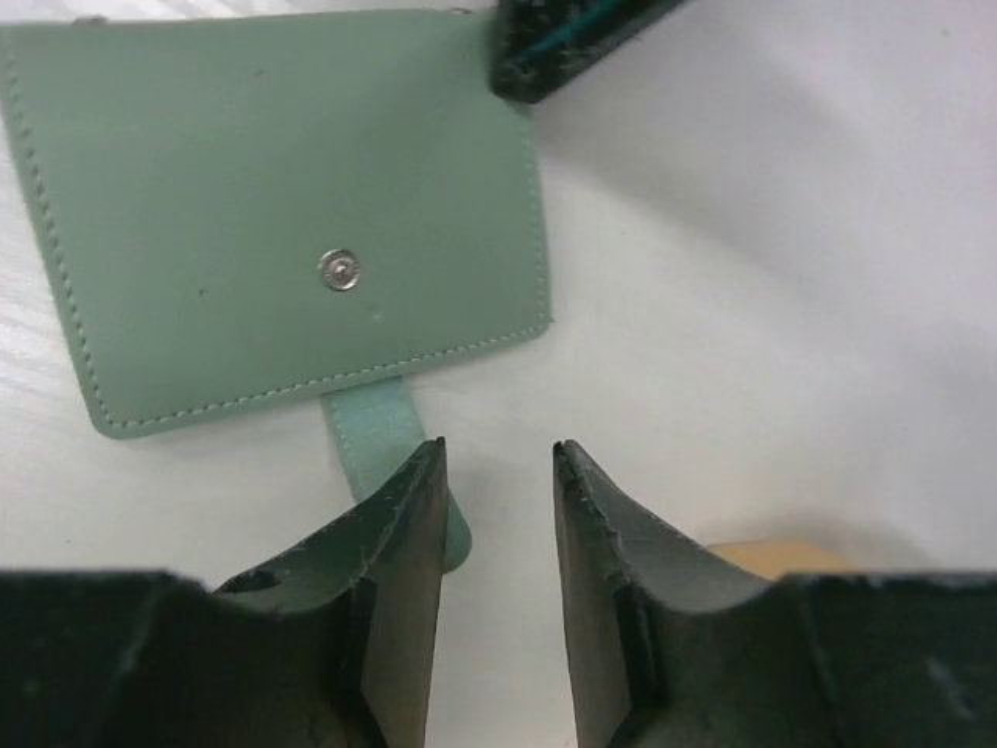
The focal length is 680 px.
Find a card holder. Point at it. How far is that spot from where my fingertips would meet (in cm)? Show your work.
Where the fingertips would meet: pixel (498, 452), depth ≈ 15.0 cm
Card holder: pixel (270, 203), depth ≈ 13.4 cm
Forward = object depth - fingertip depth = 13.4 - 15.0 = -1.6 cm
Right of the fingertips ≈ -4.6 cm
Down from the fingertips ≈ -5.1 cm
Straight-line distance = sqrt(forward^2 + right^2 + down^2) = sqrt((-1.6)^2 + (-4.6)^2 + (-5.1)^2) = 7.1 cm
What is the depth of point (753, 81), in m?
0.202
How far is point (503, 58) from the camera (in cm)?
14.4
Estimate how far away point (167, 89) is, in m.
0.124
